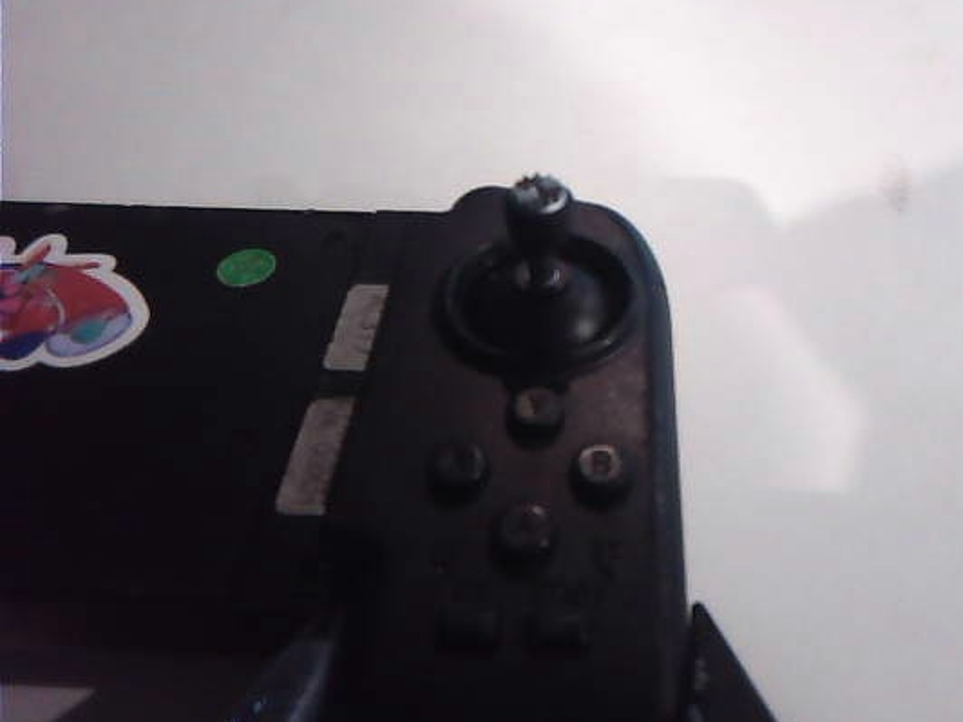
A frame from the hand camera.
Prompt: Test item: indicate whether the cartoon sticker @ (69, 312) is located left or right of the gripper.
Response: left

Prompt: From the tips of the fingers, how far forward along the approach axis is the cartoon sticker @ (69, 312) (mm)? Number only.
Response: 55

